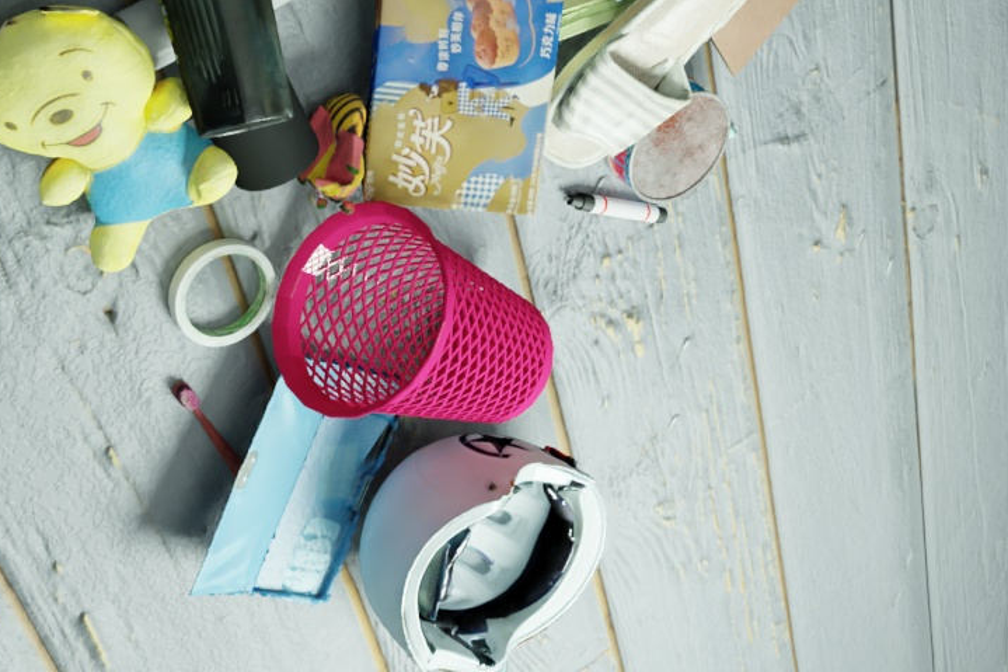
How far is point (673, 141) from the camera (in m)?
1.305
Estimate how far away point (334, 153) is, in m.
1.076
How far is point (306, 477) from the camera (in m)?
1.167
